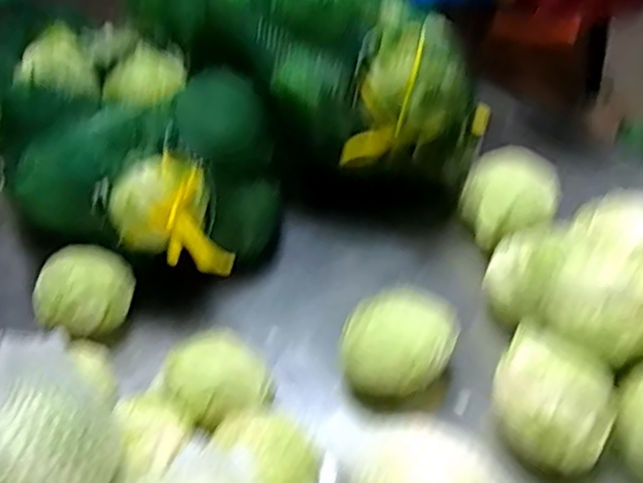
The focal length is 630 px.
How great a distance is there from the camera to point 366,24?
812mm

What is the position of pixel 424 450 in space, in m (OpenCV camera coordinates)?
(0.088, 0.185, 0.573)

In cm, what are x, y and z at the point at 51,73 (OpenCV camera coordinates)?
(-36.9, -22.9, 81.5)

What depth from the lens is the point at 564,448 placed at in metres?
0.63

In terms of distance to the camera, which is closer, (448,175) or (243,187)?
(243,187)

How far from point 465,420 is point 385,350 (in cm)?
12.2

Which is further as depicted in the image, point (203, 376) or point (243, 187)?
point (243, 187)

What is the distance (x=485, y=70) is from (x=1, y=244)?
2.971 ft

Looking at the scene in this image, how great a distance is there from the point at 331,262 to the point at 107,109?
1.232 ft

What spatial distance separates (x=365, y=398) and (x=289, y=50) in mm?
461

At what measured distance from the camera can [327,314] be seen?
836mm

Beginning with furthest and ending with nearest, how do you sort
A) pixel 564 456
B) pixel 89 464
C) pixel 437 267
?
pixel 437 267
pixel 564 456
pixel 89 464

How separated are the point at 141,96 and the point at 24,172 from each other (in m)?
0.18

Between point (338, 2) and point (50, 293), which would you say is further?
point (338, 2)

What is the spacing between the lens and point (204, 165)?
75.7 cm

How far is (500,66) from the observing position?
3.974 ft

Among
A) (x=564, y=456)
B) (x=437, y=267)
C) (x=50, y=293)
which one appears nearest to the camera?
(x=564, y=456)

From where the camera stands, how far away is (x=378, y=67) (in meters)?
0.82

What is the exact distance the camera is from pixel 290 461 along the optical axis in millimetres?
572

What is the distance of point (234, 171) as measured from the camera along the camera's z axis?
803 mm

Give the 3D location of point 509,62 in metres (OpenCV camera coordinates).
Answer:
(0.335, -0.328, 1.212)

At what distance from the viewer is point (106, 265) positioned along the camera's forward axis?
742 millimetres

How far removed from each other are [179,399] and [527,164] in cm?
56.7
